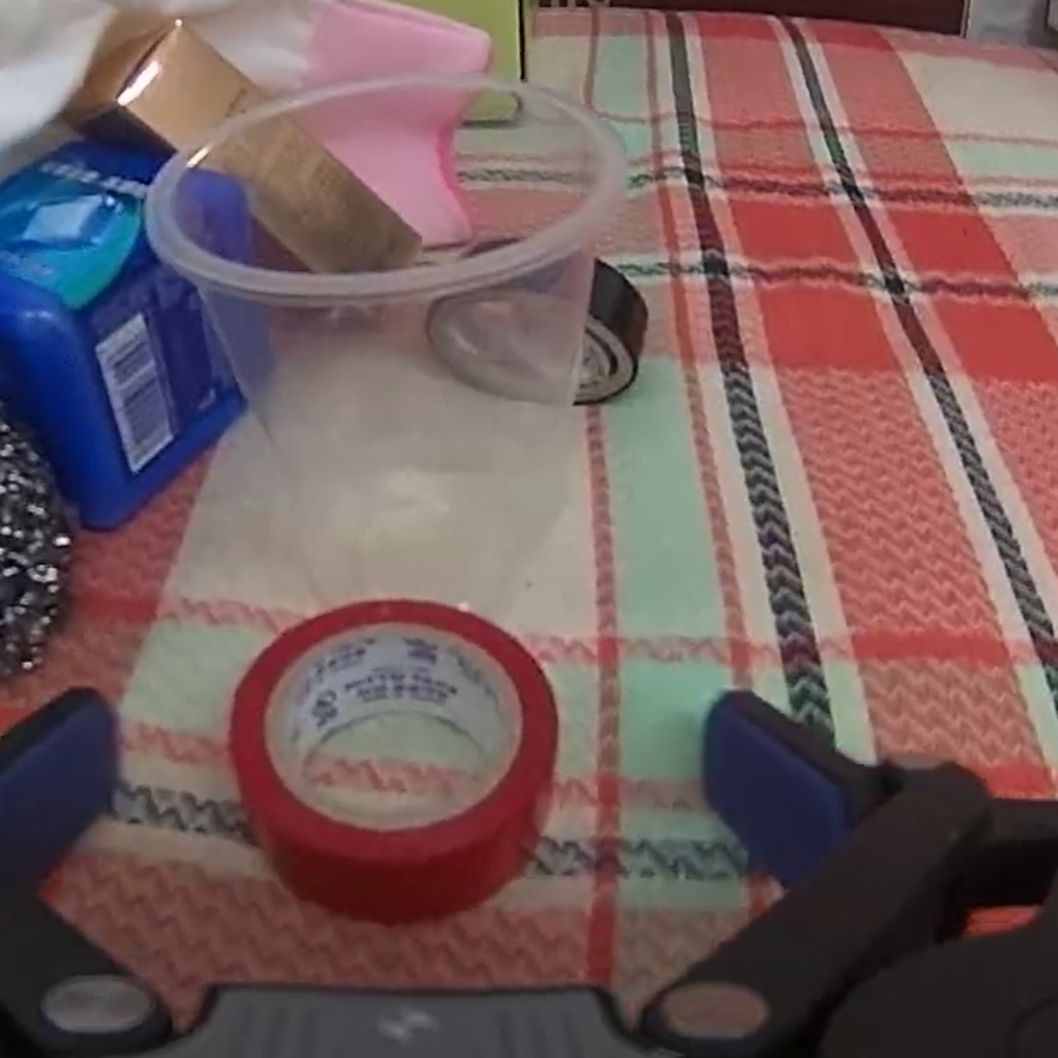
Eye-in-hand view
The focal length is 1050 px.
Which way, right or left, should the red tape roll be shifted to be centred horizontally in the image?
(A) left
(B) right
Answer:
(B)
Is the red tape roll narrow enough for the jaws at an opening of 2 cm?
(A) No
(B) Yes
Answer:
(A)
